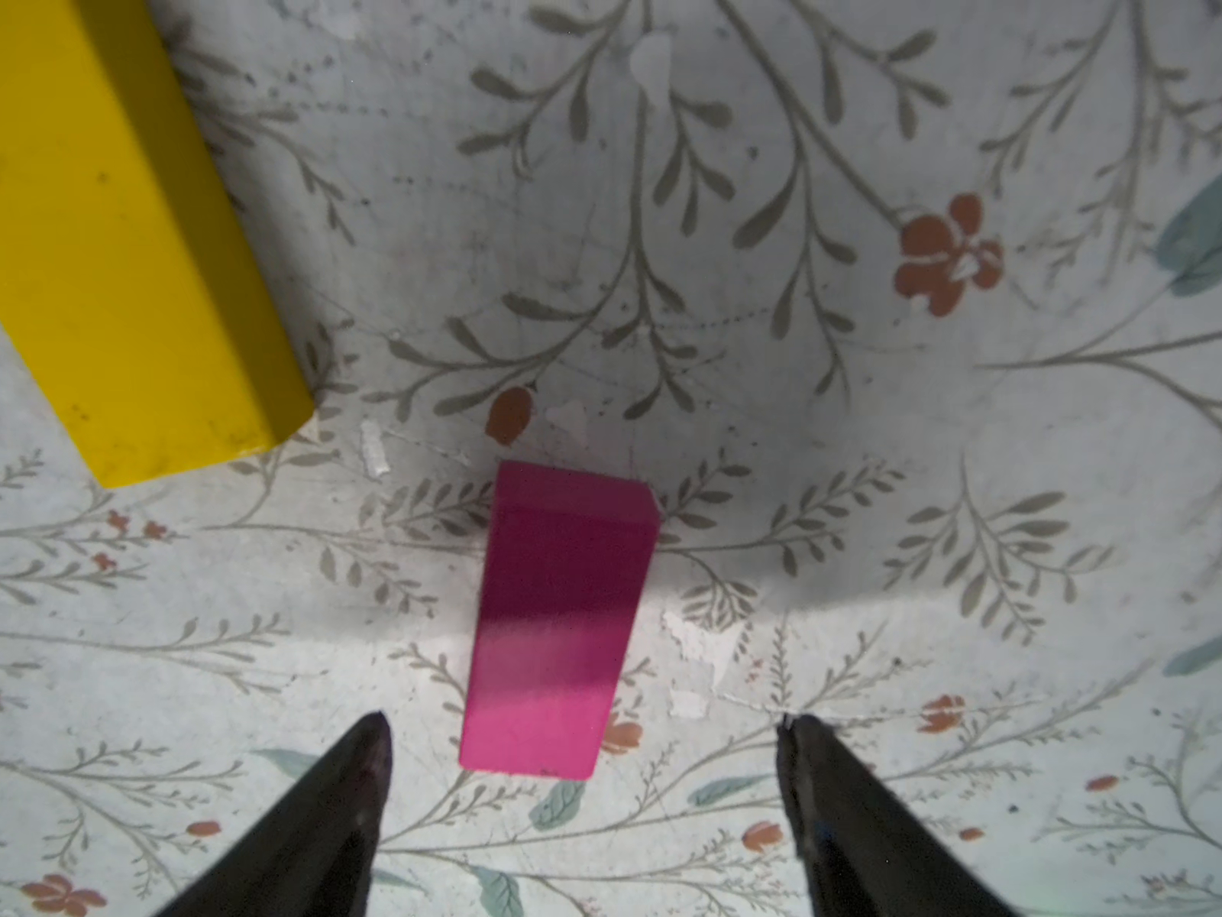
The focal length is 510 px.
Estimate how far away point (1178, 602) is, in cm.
12.2
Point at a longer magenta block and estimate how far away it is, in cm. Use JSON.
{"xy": [574, 526], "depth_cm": 8.9}
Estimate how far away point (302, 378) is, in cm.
8.9
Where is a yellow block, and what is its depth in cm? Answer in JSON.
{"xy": [40, 128], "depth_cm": 6.4}
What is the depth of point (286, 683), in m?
0.115
